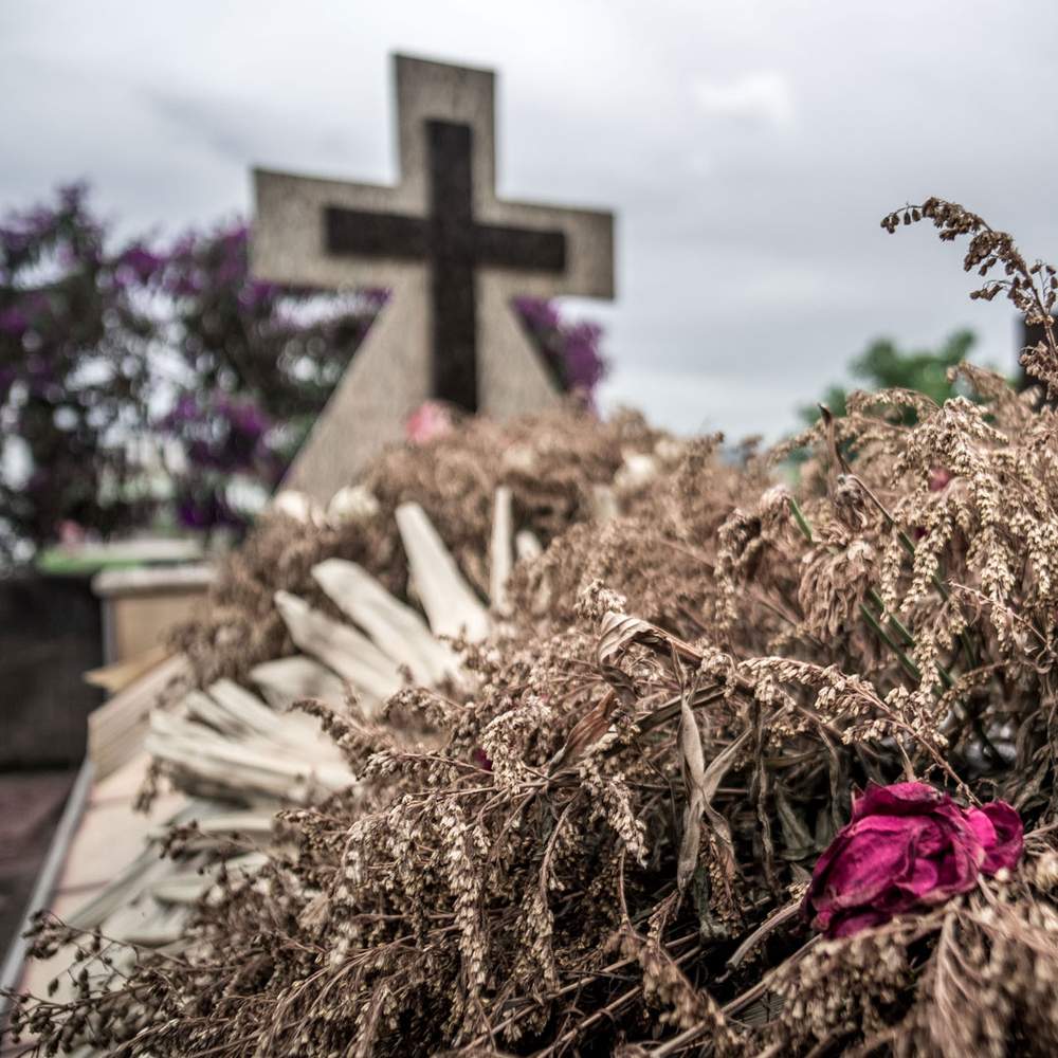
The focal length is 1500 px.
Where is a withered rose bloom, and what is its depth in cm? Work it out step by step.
Pixel: (907, 855)
Endpoints: (805, 897), (1015, 813)
Span in pixels = √((1015 − 805)² + (897 − 813)²) = 226 px
Real span ≈ 6.0 cm
Depth = focal length × real span ÷ span in pixels = 1500 × 6.0 ÷ 226 = 39.8 cm
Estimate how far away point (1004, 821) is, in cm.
40.3
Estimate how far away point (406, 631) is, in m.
0.577
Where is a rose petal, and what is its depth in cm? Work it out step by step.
Pixel: (869, 861)
Endpoints: (817, 907), (924, 819)
Span in pixels = √((924 − 817)² + (907 − 819)²) = 139 px
Real span ≈ 3.7 cm
Depth = focal length × real span ÷ span in pixels = 1500 × 3.7 ÷ 139 = 39.9 cm
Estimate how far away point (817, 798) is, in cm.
43.4
